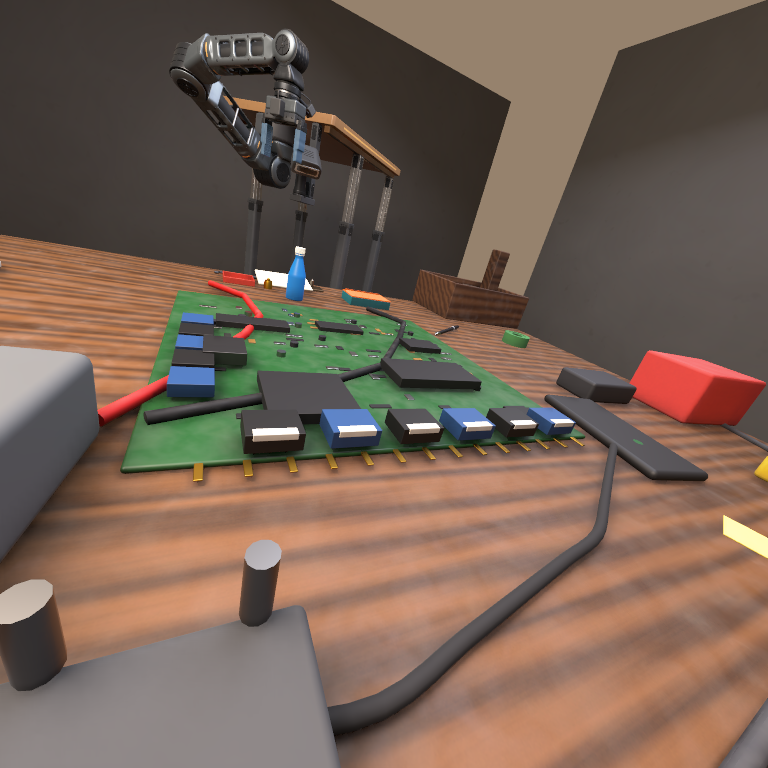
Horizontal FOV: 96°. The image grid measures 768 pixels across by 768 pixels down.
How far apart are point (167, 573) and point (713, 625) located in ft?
1.49

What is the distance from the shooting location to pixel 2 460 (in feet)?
0.67

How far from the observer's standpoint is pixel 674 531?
41.9cm

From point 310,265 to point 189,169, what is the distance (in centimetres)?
97.0

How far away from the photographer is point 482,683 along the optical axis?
0.22 metres

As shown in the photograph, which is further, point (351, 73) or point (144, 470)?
point (351, 73)

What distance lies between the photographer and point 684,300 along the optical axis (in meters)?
1.63

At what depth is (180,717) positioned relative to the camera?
131 millimetres

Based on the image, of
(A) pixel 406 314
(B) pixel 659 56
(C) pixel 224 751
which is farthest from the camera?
(B) pixel 659 56

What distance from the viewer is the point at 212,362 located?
472mm

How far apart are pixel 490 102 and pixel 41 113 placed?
2984 mm

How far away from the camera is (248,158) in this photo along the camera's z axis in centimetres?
128.1

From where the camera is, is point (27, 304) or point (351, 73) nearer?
point (27, 304)

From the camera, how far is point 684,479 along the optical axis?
0.54m

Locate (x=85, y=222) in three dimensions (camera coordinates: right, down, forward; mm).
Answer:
(-1855, -1004, 2138)

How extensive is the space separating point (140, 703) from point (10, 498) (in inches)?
6.68

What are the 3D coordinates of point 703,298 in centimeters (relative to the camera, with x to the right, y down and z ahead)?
(145.7, -39.0, 156.9)

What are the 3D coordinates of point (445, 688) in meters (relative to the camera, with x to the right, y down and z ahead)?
(0.038, 0.188, 0.213)

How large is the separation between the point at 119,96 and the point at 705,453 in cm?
305.9

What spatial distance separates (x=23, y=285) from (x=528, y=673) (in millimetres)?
961

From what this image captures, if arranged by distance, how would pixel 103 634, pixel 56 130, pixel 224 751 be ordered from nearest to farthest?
pixel 224 751
pixel 103 634
pixel 56 130

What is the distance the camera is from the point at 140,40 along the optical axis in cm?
189.5
